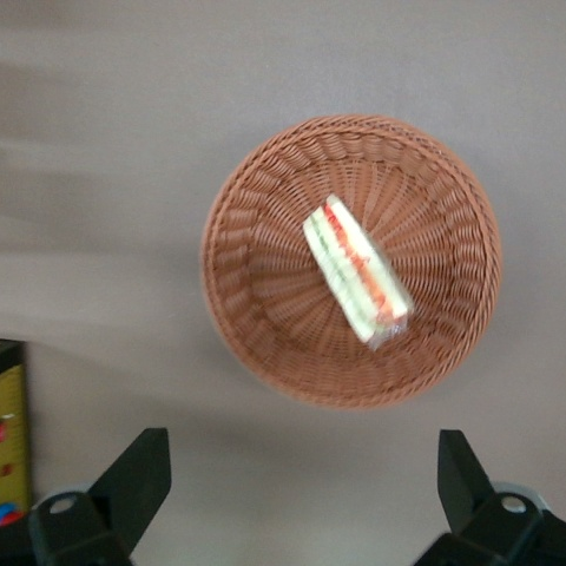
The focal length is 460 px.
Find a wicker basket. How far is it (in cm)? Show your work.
Location: (421, 203)
Endpoints: (203, 261), (499, 261)
Apparent span = 499 − 203 = 296 px
True span ≈ 28.6 cm
Depth = focal length × true span ÷ apparent span = 460 × 28.6 ÷ 296 = 44.4 cm
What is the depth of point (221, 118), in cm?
46.8
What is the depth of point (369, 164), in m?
0.462
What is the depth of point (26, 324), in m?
0.524
